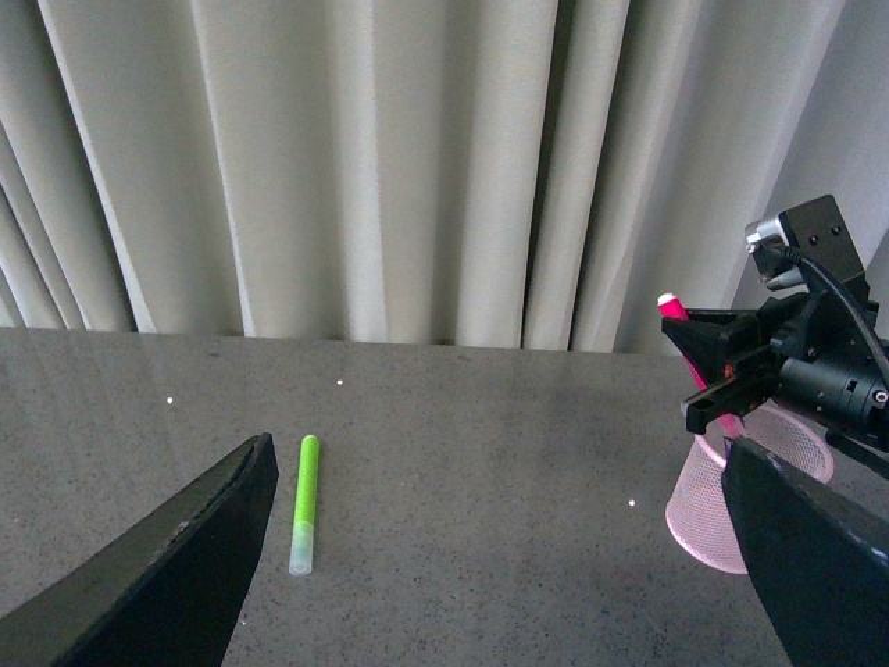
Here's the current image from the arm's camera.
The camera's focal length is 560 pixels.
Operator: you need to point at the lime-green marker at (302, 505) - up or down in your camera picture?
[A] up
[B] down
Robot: [B]
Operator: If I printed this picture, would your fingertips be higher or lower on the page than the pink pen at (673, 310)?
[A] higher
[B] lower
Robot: [B]
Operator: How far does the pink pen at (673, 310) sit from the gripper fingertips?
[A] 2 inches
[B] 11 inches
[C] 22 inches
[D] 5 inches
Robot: [B]
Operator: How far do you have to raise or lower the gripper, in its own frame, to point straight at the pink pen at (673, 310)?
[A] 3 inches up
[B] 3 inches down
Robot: [B]
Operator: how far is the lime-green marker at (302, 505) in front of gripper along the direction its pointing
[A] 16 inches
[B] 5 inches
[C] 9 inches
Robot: [C]
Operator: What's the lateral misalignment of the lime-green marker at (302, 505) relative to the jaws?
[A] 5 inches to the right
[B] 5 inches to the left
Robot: [B]
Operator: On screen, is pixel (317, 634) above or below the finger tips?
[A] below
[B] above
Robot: [A]
